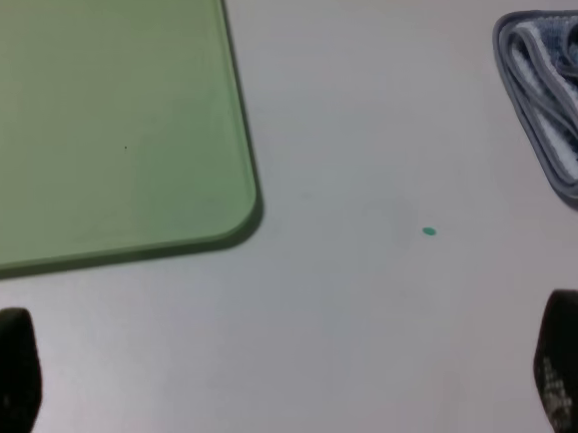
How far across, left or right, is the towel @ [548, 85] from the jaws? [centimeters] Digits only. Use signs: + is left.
-19.4
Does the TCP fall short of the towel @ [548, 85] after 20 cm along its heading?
yes
